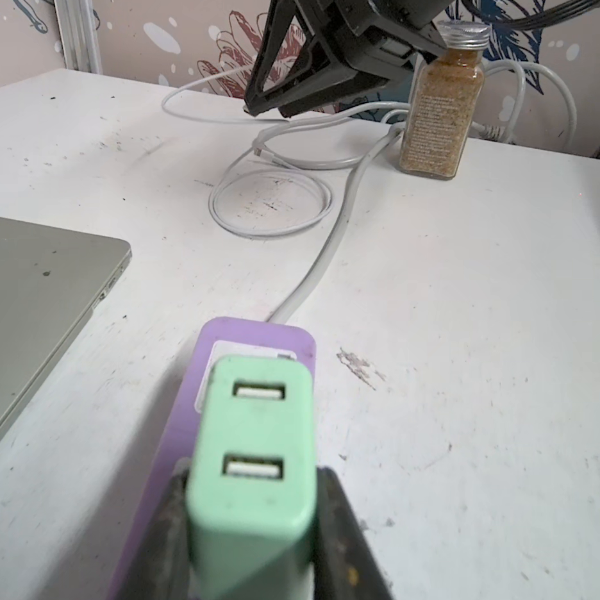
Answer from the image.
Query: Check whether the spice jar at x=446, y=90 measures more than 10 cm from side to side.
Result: no
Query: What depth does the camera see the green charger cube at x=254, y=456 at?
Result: About 8.8 cm from the camera.
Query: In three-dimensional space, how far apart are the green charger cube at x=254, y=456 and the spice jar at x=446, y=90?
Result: approx 33.9 cm
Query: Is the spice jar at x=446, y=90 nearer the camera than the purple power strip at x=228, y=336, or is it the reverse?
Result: The purple power strip is nearer the lens.
